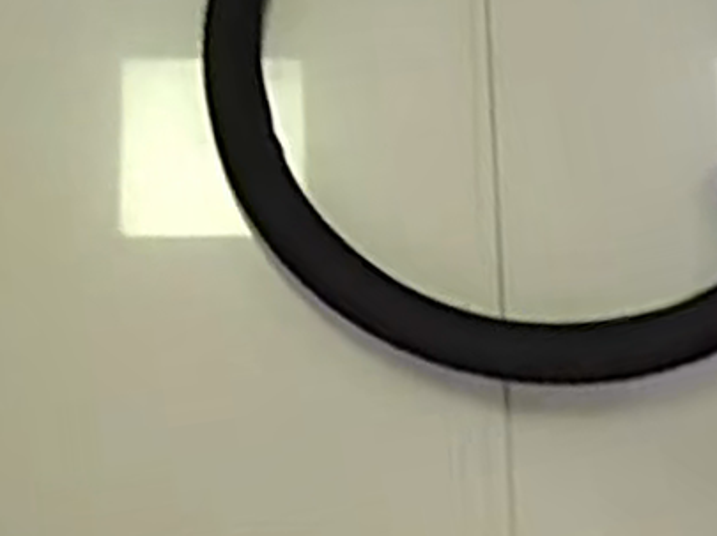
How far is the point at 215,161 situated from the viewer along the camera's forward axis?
1021 millimetres

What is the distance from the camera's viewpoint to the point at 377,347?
101.4cm

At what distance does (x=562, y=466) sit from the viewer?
3.267 ft

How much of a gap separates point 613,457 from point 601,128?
0.837 feet

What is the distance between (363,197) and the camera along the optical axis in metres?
1.00

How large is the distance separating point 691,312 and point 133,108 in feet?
1.51

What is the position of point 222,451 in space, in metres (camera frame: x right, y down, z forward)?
(-0.106, 0.142, 1.007)

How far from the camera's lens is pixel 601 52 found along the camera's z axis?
1026 mm

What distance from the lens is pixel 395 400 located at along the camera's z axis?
1008 millimetres

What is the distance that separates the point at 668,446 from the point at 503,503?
0.13 metres

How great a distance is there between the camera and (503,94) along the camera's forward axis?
3.364 feet

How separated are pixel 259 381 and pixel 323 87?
239 millimetres

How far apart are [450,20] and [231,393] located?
34.6cm

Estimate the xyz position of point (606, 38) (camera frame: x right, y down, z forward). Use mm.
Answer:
(198, -184, 1026)

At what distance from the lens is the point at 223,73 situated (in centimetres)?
101.5

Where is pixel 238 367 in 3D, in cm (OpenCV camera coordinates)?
(-9.6, 7.9, 103.4)

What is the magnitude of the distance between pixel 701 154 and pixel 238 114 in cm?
36.7

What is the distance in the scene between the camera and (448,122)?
1018 millimetres
